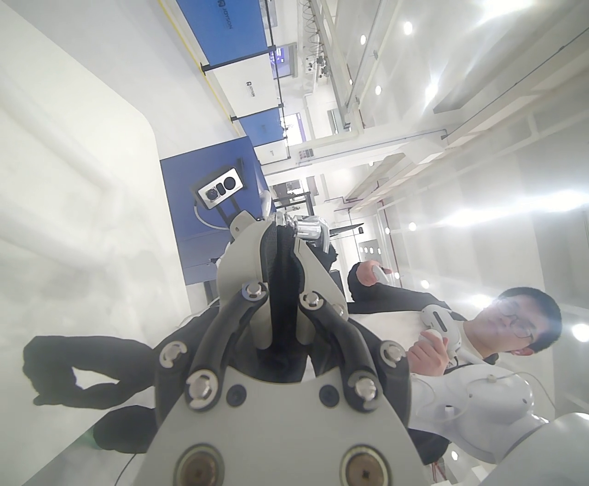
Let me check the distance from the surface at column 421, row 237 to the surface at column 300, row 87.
528 centimeters

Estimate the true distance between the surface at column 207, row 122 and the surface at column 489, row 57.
443 centimeters

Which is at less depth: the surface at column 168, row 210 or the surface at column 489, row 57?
the surface at column 168, row 210

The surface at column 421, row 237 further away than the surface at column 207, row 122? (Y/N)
Y

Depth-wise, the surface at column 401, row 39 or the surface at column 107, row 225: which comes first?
the surface at column 107, row 225

